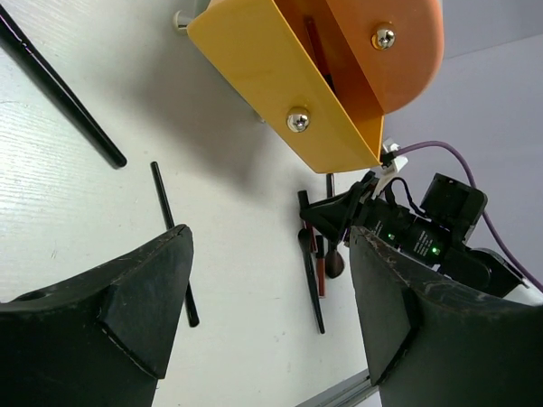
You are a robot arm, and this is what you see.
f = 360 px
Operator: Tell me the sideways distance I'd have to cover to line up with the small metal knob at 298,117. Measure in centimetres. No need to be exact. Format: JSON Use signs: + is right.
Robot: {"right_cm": 2}
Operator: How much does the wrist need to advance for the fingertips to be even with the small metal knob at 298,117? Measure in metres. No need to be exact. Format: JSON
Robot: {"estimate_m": 0.17}
